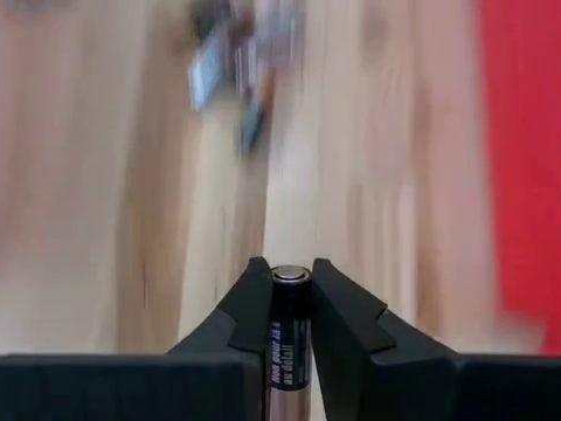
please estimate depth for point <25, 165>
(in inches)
9.2 inches
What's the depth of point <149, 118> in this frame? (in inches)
9.7 inches
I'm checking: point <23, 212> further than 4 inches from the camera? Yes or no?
Yes
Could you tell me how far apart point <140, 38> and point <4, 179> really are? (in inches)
5.2 inches
